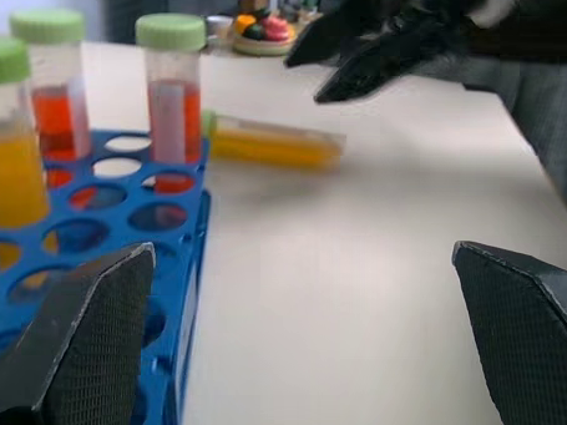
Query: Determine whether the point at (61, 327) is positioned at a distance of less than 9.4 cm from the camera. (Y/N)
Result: Y
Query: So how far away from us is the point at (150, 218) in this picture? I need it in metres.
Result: 0.239 m
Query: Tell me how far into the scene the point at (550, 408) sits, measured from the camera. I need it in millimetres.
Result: 70 mm
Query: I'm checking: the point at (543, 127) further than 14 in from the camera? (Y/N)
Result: Y
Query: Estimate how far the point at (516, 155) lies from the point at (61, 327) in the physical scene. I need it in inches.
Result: 18.0 in
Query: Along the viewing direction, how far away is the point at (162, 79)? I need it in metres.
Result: 0.260 m
